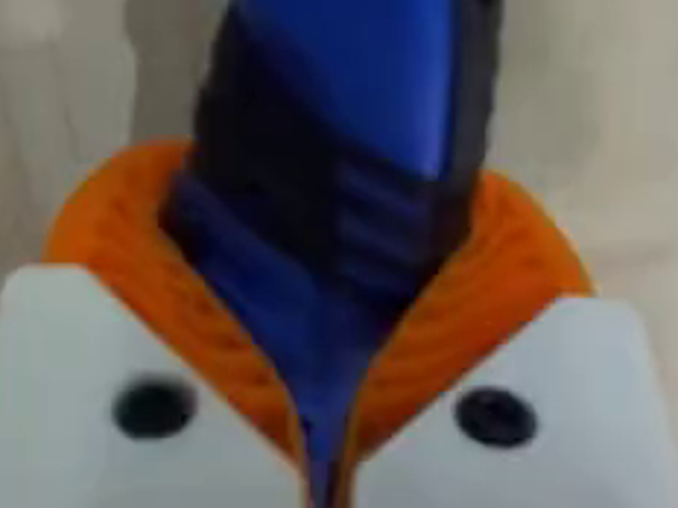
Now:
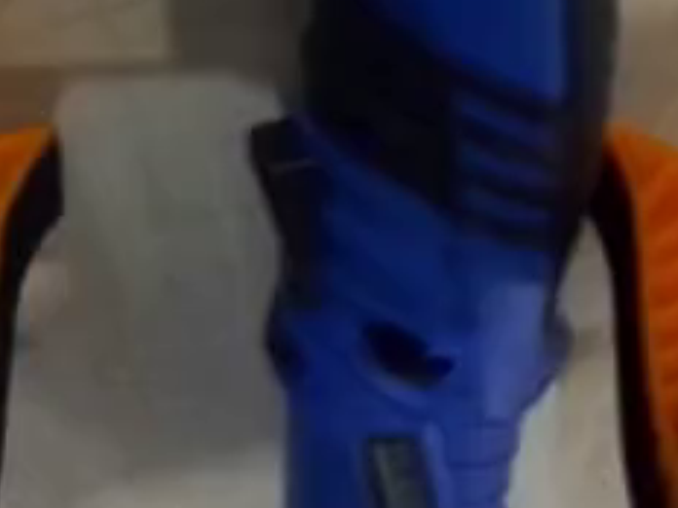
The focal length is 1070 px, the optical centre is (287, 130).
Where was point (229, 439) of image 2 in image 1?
hidden
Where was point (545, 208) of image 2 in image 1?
moved
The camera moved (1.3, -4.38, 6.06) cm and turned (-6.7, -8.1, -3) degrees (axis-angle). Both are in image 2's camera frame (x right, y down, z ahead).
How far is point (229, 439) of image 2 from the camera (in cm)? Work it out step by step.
Same point in image 1: hidden, so can't triangulate
Estimated depth ≈ 28.6 cm
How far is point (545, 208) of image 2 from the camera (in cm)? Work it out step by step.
Same point in image 1: it moved, so can't triangulate
Estimated depth ≈ 17.4 cm
